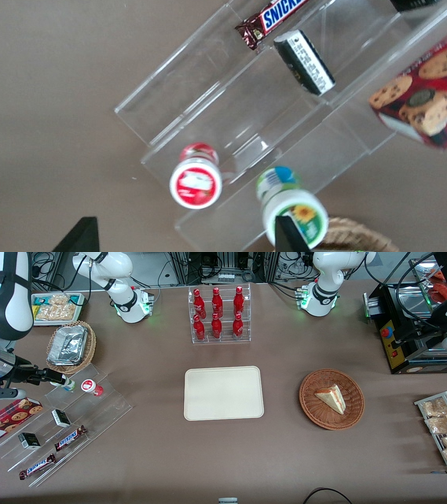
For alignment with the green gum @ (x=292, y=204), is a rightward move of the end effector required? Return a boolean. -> true
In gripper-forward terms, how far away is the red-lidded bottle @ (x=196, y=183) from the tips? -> 16.9 cm
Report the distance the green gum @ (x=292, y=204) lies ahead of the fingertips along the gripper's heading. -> 10.7 cm
